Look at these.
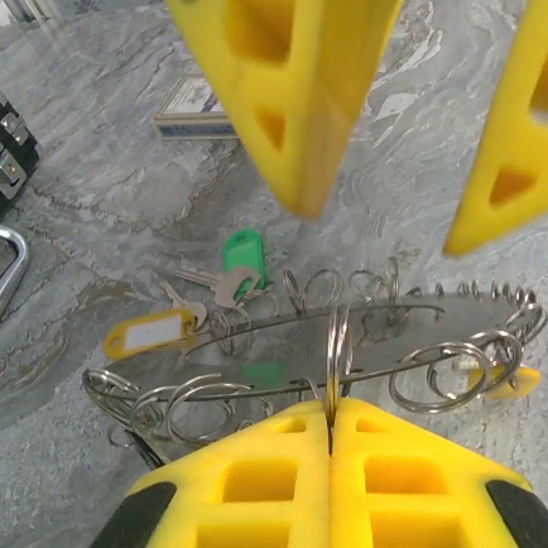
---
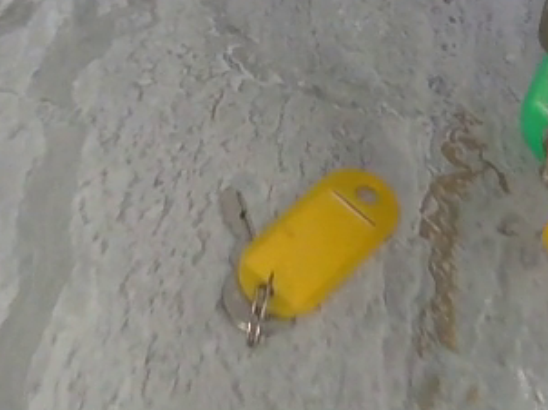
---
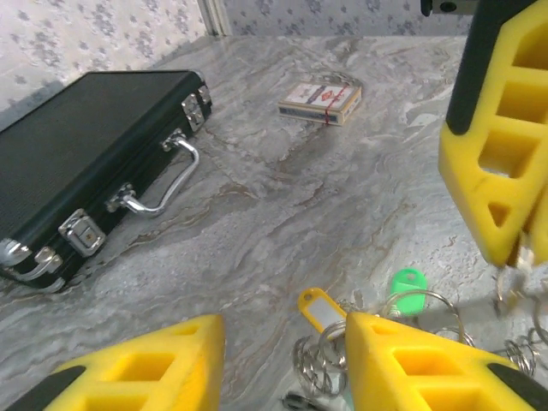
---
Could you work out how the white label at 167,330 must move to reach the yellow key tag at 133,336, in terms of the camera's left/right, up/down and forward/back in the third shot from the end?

Left by 1.8 centimeters, down by 0.4 centimeters and forward by 0.3 centimeters.

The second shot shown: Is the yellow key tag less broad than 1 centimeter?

No.

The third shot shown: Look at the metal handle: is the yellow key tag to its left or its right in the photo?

Right.

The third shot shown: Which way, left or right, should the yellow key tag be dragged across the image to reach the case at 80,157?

Left.

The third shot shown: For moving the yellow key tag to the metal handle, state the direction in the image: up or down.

Up.

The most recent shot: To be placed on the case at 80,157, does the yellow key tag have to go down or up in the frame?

Up.

